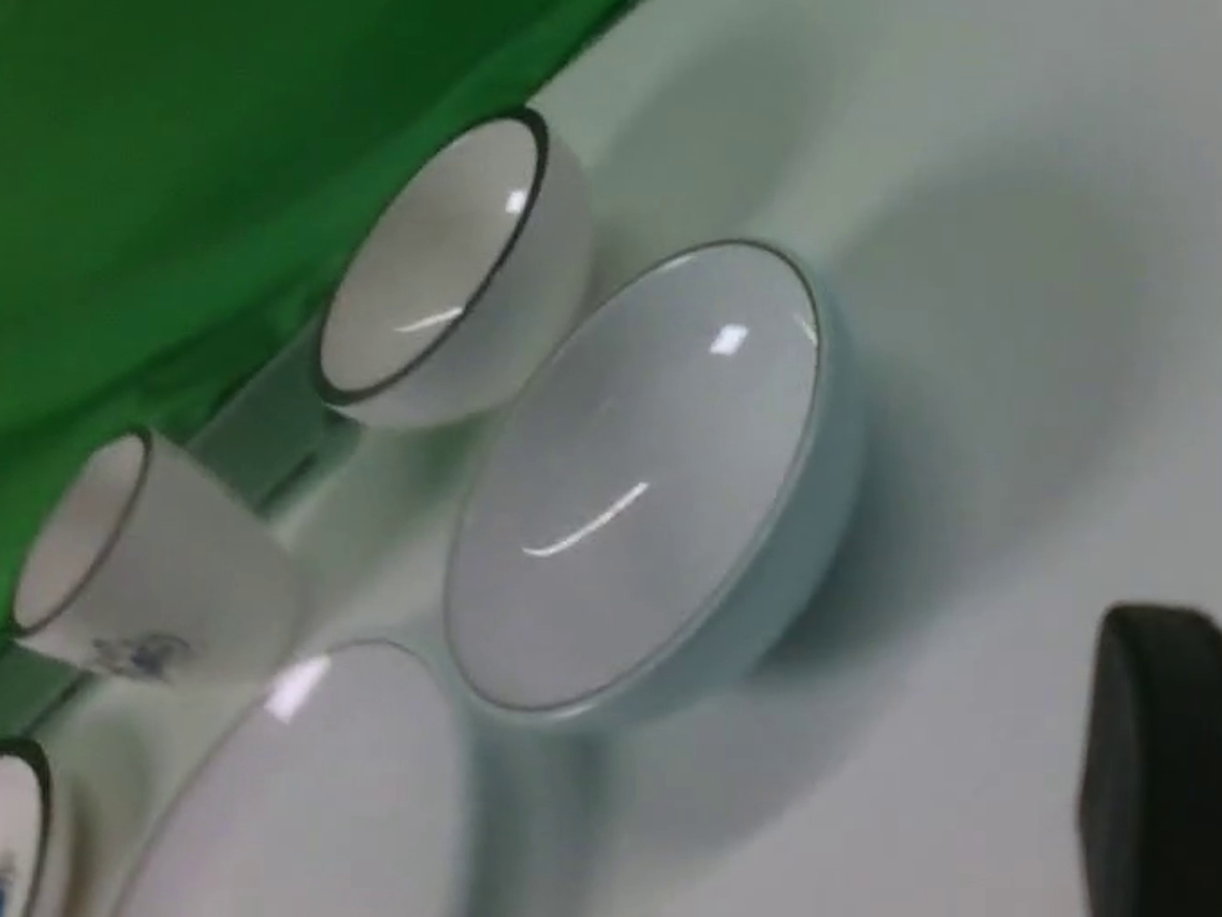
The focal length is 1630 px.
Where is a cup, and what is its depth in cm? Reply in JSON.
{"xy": [156, 585], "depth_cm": 51.3}
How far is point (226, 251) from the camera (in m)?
0.70
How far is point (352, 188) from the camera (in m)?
0.69
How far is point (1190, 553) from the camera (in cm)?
30.9
